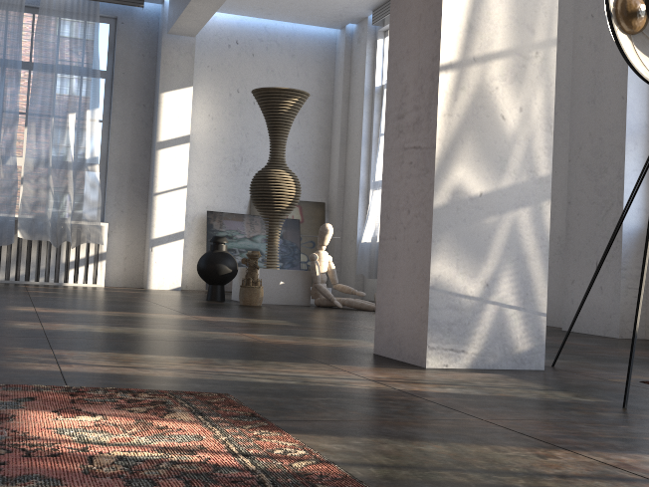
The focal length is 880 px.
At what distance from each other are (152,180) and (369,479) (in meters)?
10.6

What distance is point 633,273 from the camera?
669 cm

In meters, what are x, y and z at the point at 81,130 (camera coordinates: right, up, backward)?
(-3.27, 1.51, -11.69)

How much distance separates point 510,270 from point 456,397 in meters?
1.15

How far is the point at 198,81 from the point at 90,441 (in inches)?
436

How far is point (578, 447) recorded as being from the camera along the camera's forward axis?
218 cm

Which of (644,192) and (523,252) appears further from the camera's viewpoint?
(644,192)

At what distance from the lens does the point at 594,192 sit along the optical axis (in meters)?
7.00

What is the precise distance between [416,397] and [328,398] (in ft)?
1.03

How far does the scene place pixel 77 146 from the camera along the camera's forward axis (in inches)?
459

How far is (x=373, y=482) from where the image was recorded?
1.70 metres

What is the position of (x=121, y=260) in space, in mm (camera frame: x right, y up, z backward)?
(-2803, -234, -12116)

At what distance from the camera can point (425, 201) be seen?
3894mm

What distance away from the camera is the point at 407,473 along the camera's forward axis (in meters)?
1.79

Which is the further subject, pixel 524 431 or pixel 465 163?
pixel 465 163

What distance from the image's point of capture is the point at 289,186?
9.53 meters

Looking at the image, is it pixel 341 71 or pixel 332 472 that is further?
pixel 341 71

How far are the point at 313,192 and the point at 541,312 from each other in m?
9.21

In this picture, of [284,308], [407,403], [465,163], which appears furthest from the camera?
[284,308]

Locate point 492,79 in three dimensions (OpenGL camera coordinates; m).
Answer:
(0.74, 0.73, -3.93)

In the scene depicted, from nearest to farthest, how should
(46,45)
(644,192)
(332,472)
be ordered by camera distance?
(332,472) → (644,192) → (46,45)

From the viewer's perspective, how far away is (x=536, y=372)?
12.6 ft

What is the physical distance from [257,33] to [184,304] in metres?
5.86
